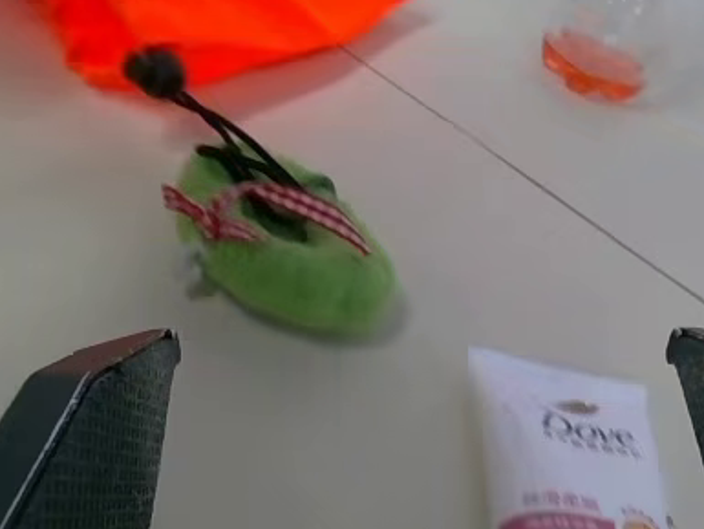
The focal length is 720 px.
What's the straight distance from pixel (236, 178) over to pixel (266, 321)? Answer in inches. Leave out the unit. 1.9
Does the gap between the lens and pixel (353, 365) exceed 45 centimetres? No
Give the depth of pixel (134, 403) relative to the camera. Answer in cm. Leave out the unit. 8.3
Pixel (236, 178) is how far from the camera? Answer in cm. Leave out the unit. 23.4
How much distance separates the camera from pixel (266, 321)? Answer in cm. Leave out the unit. 22.0
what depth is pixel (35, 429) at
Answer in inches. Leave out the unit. 2.6
